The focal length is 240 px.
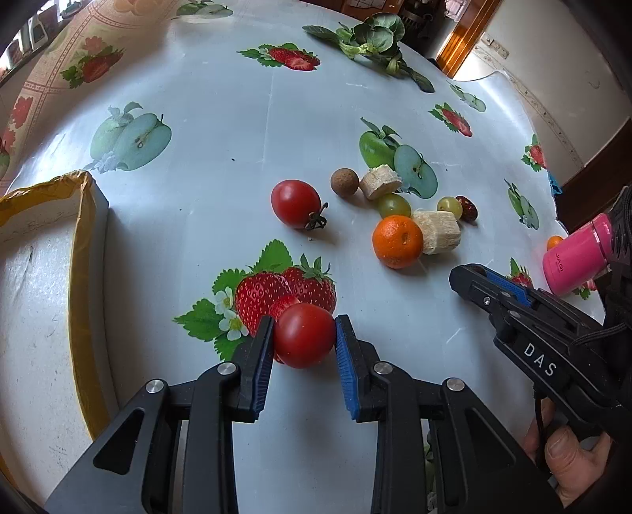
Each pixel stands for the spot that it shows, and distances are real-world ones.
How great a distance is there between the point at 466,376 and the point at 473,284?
7.5 cm

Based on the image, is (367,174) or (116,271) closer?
(116,271)

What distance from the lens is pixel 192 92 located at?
171 millimetres

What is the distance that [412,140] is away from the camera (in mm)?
224

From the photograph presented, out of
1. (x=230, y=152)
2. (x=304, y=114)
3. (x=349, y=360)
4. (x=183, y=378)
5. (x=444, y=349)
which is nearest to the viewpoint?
(x=349, y=360)

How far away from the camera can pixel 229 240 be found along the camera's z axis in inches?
5.86

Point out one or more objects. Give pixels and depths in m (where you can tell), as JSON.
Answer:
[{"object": "pink bottle", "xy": [577, 257]}, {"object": "red cherry tomato", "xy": [304, 344], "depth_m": 0.104}, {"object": "small orange fruit", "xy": [554, 242]}]

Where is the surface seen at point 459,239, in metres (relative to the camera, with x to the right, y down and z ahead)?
(0.121, -0.016, 0.162)

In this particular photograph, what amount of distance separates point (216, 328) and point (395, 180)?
15.7 cm

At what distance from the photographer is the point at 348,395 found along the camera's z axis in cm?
7.7

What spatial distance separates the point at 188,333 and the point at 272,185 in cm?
11.5

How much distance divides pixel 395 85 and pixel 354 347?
0.34m

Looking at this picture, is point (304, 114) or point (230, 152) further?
point (304, 114)

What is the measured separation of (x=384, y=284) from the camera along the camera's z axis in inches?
6.35

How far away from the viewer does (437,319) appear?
15.8 centimetres

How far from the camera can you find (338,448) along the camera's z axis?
0.363 ft

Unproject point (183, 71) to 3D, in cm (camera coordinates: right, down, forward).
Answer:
(-12.5, -19.4, 17.2)

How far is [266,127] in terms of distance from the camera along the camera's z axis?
7.14 inches
